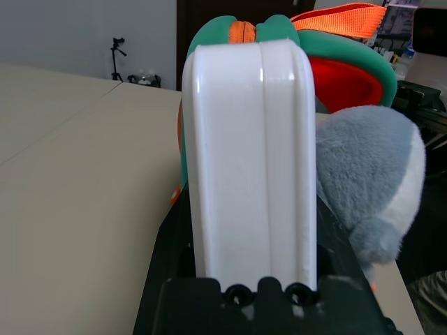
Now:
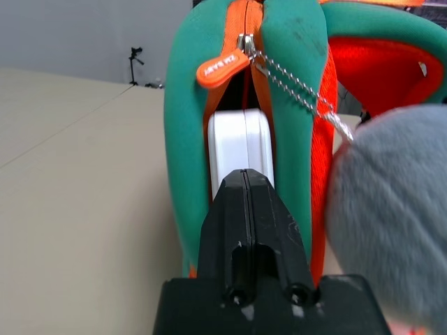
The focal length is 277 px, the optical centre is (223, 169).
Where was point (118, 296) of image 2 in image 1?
[126, 277]
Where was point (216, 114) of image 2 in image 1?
moved
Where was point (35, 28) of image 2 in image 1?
[12, 16]
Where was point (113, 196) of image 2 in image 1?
[113, 190]
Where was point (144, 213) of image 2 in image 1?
[143, 205]
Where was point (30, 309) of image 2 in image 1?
[50, 289]
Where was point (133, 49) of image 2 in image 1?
[114, 39]
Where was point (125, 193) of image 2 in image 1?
[124, 187]
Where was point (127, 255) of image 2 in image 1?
[131, 242]
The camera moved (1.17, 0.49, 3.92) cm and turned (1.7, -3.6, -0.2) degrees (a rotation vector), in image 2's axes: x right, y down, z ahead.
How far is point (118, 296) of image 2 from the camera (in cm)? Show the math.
Match in image 1: (126, 277)
Lens distortion: small
With the camera's turn undone = (126, 277) rotated by (-1.7, 3.6, 0.2) degrees = (144, 284)
Shift in x = 144 - 118 = 26 px
Pixels from centre = 144 - 223 = -79 px
Depth = (focal length * move right - pixels from centre * move ahead) / shift = (277 * 1.17 - (-79) * 3.92) / 26 = (324.09 - (-309.68)) / 26 = 633.77 / 26 = 24.4 cm
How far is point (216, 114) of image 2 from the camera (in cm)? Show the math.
Match in image 1: it moved, so can't triangulate
Estimated depth: about 14.0 cm
